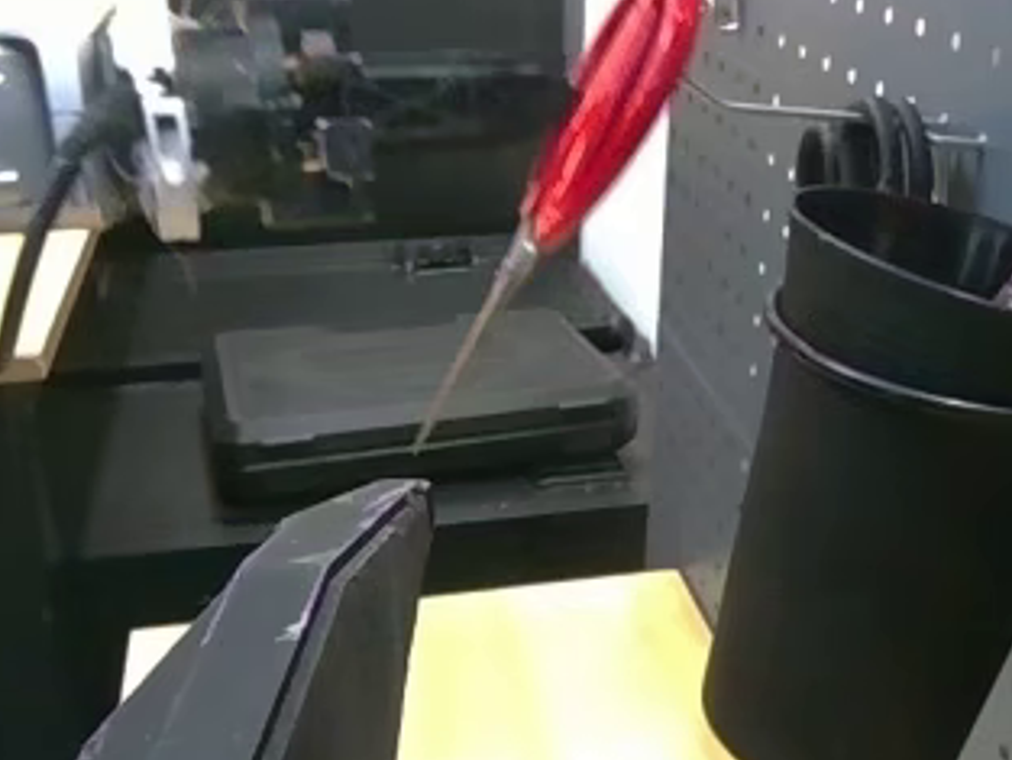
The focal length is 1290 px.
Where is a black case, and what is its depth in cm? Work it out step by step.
Position in the image: (315, 415)
Edges: (208, 420), (631, 390)
Apparent span = √((631 - 208)² + (420 - 390)²) = 424 px
Real span ≈ 32.8 cm
Distance = focal length · real span / apparent span = 1290 · 32.8 / 424 = 99.8 cm
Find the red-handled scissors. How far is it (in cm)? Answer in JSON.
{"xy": [632, 69], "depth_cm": 34.0}
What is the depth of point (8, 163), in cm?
33.0
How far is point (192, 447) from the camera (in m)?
1.037
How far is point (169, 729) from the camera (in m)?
0.087
